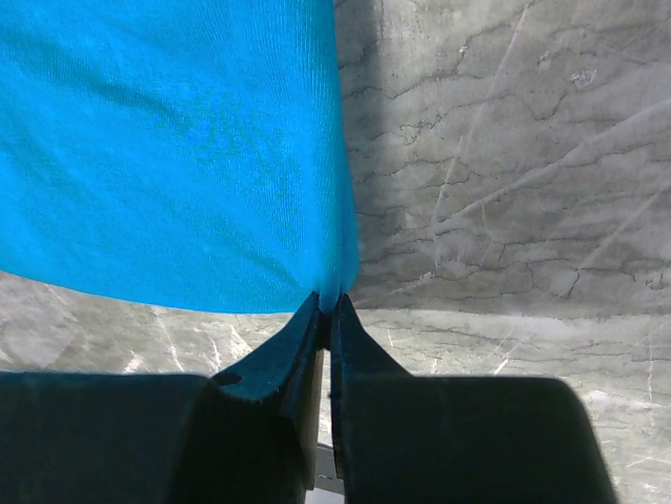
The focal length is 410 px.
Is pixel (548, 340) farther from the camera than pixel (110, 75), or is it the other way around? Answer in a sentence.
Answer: The farther one is pixel (548, 340).
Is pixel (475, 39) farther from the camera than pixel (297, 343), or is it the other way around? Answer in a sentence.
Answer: The farther one is pixel (297, 343).
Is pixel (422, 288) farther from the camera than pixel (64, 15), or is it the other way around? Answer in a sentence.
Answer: The farther one is pixel (422, 288).
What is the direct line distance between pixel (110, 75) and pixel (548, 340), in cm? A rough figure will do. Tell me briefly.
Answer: Estimated: 15 centimeters.
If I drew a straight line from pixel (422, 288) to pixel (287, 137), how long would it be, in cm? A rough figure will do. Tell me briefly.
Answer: Around 6 centimeters, point to point.
